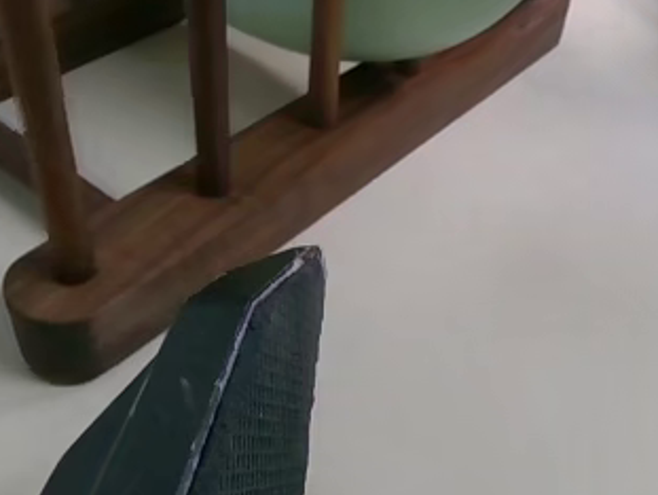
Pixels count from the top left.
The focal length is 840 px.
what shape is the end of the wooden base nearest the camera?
It's rounded off at the corners.

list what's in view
wooden rack, pale green dish, dark gripper finger, white surface

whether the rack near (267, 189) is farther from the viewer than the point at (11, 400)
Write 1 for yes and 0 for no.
1

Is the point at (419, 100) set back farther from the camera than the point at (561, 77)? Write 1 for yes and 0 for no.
0

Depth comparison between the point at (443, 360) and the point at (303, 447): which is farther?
point at (443, 360)

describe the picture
A dark gripper finger points toward a brown wooden rack with upright pegs, with a pale green rounded dish partly visible at the top, all over a white surface.

